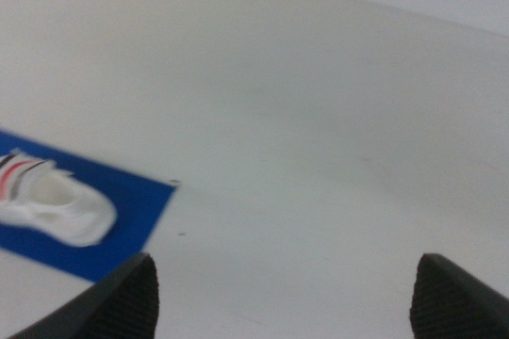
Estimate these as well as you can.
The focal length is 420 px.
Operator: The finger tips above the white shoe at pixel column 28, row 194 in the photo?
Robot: No.
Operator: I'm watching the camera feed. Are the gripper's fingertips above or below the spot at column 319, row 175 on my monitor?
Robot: Below.
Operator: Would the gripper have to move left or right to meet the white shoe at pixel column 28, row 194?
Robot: Left.
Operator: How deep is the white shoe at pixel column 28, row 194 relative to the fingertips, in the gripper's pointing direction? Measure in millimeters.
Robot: 200 mm.
